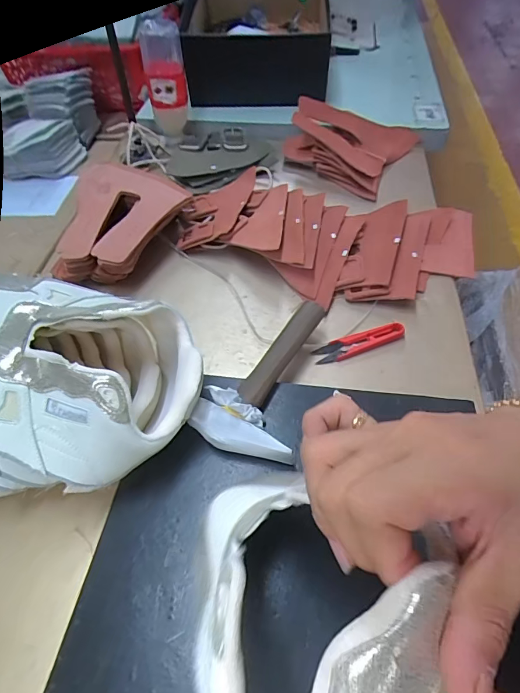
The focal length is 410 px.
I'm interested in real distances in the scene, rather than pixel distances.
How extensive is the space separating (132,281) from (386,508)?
1.471ft

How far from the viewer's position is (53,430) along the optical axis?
29.2cm

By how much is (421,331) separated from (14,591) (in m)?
0.444

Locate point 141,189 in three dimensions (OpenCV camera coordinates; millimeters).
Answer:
(-152, -202, 526)

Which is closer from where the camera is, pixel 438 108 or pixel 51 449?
pixel 51 449

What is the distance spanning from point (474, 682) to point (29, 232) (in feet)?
2.149

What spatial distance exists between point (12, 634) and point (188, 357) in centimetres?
24.4

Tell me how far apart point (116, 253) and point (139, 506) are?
0.955ft

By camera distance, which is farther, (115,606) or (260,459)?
(260,459)

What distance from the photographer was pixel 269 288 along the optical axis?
1.629ft

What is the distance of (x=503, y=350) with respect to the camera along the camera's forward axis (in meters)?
0.686

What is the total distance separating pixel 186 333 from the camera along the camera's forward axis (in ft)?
1.219

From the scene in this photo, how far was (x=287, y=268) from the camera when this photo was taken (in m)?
0.491

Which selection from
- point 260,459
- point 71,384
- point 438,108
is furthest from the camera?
point 438,108

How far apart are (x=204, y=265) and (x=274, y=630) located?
0.399m

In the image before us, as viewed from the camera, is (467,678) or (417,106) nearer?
(467,678)

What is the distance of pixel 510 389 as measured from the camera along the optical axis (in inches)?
25.65

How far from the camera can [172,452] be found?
0.358m

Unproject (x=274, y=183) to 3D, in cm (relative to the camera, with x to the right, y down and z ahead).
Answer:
(2.2, -25.4, 63.6)

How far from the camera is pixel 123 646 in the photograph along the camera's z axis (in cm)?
27.4

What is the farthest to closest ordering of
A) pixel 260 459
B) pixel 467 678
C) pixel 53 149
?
pixel 53 149
pixel 260 459
pixel 467 678

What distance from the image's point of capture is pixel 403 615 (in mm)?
131

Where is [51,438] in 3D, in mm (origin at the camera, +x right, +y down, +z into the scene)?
(-150, 66, 294)
